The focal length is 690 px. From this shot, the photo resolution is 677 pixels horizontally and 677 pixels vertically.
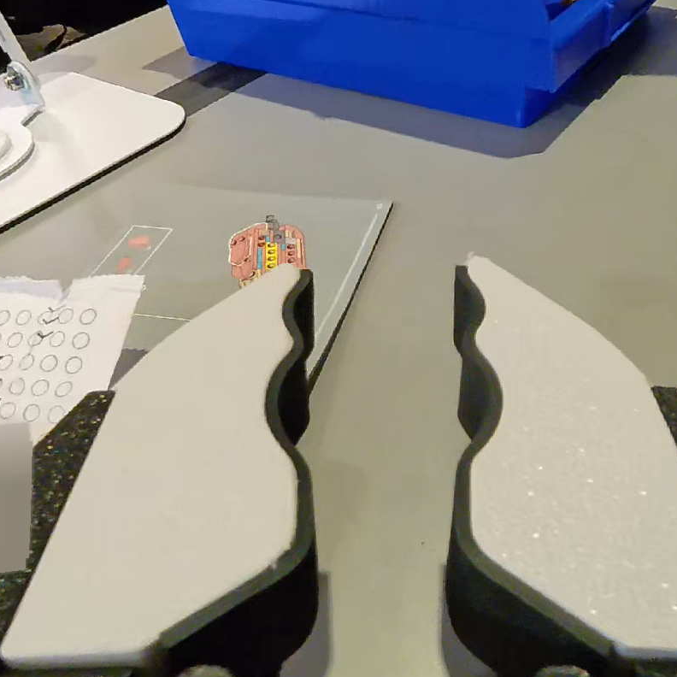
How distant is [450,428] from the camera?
0.732ft

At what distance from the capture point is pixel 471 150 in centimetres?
34.7

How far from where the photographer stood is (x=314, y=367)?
0.248 m

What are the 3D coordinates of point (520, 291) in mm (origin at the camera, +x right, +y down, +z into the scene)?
(31, -8, 113)

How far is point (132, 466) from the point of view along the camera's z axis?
0.277 ft

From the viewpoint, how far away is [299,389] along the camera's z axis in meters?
0.105

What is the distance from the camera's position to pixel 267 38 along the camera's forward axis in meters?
0.427

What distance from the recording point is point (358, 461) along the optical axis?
220 millimetres

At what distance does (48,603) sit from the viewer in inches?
2.76

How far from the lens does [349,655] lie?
0.583 ft
